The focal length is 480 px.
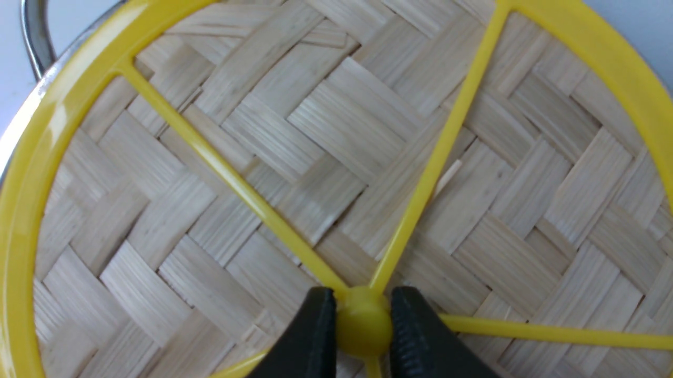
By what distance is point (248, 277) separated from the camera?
4.91 inches

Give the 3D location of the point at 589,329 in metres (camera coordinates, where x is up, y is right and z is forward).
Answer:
(-0.034, 0.061, 0.121)

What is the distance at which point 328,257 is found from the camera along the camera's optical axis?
0.126m

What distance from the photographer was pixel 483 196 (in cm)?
12.8

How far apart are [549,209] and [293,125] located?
0.072 m

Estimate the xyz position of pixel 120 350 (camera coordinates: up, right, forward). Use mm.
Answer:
(-40, -58, 124)

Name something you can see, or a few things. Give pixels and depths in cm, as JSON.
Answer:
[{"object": "lid", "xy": [294, 172], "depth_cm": 13.0}]

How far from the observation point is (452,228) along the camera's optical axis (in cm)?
12.8

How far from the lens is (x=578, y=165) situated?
12.7 cm

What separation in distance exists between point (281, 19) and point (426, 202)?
0.215ft

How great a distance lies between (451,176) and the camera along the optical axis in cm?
12.8

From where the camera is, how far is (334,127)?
0.426 feet

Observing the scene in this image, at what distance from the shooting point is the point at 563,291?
0.123 m

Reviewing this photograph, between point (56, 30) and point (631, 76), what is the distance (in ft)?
0.787

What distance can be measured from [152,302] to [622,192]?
0.414 ft
